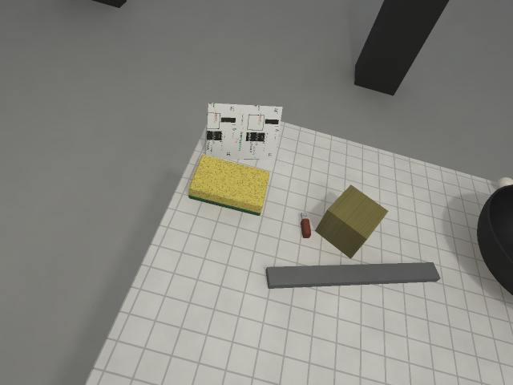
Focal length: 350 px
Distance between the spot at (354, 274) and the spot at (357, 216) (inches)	2.9
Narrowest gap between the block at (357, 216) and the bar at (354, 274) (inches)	0.5
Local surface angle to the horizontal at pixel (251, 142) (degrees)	68
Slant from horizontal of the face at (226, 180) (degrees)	0
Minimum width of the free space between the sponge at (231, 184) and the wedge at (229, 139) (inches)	0.5
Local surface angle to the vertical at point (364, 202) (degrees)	90
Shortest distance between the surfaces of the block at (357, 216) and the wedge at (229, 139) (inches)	4.8
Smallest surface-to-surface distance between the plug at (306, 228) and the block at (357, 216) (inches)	0.4
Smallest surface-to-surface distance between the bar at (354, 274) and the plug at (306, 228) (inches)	1.8
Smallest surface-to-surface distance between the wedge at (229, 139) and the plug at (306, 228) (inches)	4.3
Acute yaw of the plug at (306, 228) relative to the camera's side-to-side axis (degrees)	87
